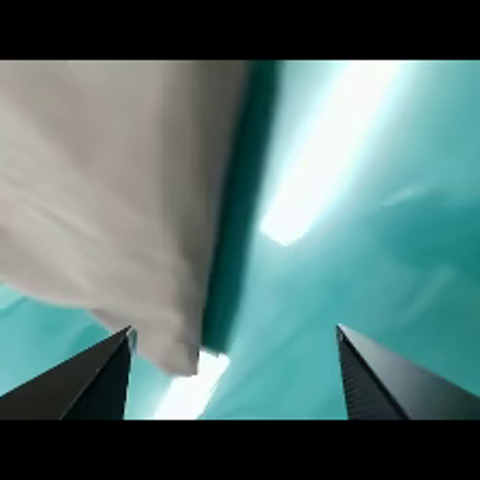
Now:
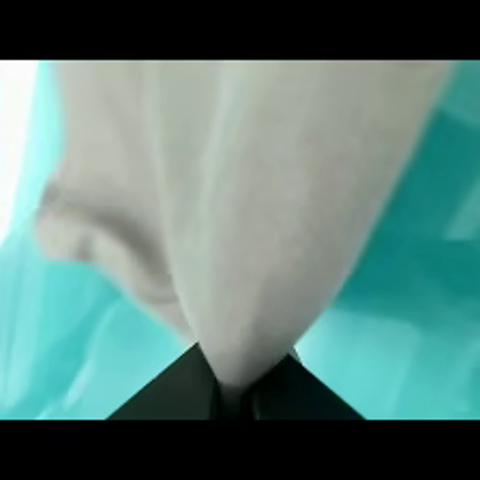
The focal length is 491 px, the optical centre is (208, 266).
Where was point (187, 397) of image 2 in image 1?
on the gripper
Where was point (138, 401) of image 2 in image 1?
on the gripper
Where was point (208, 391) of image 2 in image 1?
on the gripper
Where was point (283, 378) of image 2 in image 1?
on the gripper
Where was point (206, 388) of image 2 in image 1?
on the gripper
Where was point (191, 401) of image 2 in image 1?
on the gripper
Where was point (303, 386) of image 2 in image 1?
on the gripper
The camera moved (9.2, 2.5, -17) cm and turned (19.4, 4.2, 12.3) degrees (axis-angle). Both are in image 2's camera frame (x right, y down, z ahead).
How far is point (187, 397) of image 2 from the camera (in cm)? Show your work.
Same point in image 1: it moves with the camera, so can't triangulate
Estimated depth ≈ 11.4 cm
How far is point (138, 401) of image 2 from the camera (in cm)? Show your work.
Same point in image 1: it moves with the camera, so can't triangulate
Estimated depth ≈ 11.0 cm
